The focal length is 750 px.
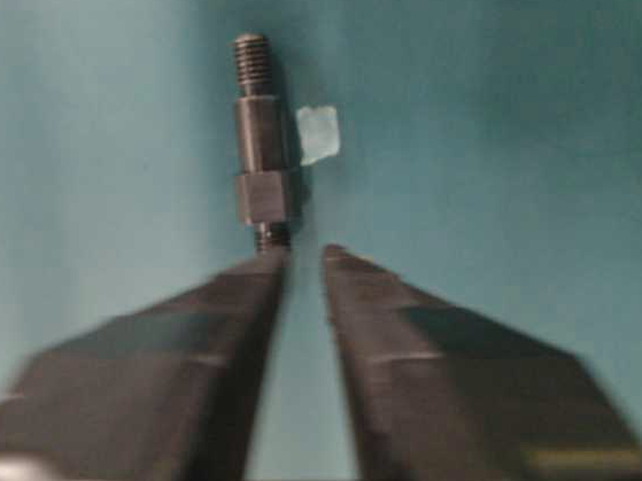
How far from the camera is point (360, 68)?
221mm

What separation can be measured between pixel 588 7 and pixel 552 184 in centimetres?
5.2

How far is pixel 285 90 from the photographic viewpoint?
0.221 meters

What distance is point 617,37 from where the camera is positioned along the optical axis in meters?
0.219

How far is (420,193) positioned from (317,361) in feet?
0.206

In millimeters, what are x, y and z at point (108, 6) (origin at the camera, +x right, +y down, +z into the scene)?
(-62, -68, 217)

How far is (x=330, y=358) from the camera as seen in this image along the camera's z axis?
239mm

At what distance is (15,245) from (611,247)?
0.185 metres

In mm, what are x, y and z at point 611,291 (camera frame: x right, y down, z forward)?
(91, 16, 235)

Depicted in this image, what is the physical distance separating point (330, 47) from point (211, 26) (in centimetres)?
3.5

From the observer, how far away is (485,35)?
0.718 ft

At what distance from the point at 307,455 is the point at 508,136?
4.76 inches

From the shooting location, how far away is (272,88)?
0.215m

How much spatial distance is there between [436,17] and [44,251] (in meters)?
0.139

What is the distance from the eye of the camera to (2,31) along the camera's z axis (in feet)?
0.716

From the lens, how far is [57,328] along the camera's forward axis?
23.7 centimetres

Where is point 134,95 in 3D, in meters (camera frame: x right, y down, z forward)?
(-0.055, -0.043, 0.222)

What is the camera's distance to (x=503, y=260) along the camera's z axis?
0.763 feet
